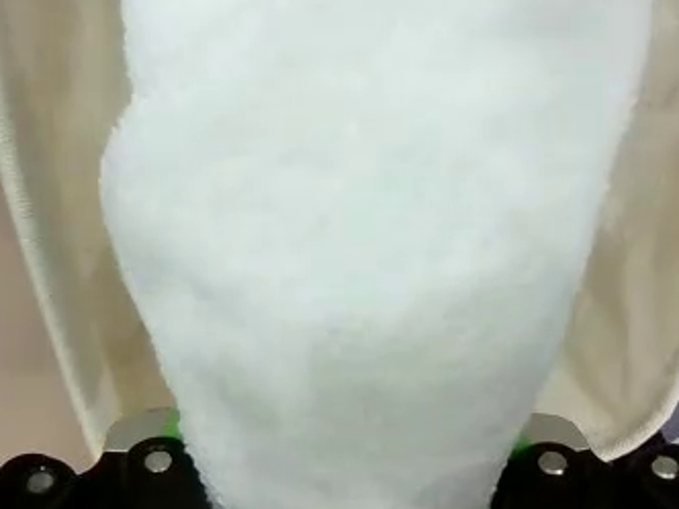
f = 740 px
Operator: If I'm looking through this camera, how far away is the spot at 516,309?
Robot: 8.9 centimeters
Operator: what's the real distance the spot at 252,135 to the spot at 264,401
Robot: 3.5 centimeters
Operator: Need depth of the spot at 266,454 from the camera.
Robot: 9.8 centimeters
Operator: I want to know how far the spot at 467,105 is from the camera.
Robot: 7.6 centimeters
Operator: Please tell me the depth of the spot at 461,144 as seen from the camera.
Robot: 7.8 centimeters
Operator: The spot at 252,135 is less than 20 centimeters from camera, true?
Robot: yep
